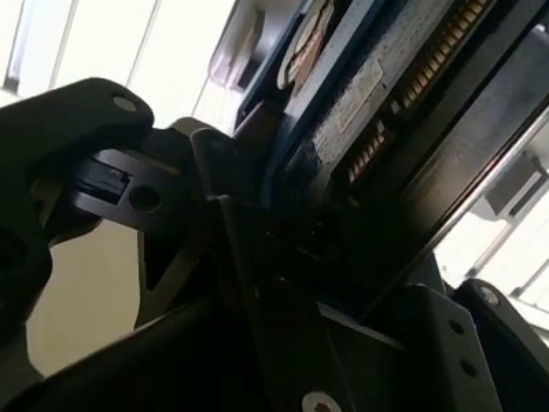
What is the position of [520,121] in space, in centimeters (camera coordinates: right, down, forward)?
(4.0, -1.4, 8.6)

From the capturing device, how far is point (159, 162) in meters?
0.105

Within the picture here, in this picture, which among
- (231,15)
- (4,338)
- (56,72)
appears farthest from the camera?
(56,72)

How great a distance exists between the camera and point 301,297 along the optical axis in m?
0.081

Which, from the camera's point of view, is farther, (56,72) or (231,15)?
(56,72)

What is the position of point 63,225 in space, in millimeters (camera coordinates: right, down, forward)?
(-36, 3, 94)

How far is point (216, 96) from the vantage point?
30.9 cm

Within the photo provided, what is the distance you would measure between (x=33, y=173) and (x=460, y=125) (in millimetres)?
68

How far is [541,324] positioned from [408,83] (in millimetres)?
369

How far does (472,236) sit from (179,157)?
0.961ft

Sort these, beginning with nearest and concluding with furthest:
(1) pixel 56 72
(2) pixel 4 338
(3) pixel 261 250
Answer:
(2) pixel 4 338, (3) pixel 261 250, (1) pixel 56 72

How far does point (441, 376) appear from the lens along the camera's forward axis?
8.1 cm

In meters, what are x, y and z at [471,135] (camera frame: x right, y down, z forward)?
(0.033, -0.012, 0.090)

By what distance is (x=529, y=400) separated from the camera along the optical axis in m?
0.097

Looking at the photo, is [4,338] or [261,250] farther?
[261,250]

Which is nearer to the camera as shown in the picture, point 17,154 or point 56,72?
point 17,154

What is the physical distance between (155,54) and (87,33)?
38mm

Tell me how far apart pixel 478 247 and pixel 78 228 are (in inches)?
12.54

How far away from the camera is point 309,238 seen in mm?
109

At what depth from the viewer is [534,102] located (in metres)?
0.084

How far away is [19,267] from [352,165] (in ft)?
0.204

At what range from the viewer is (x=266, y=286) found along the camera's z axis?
7.9 centimetres

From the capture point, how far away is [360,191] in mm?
103
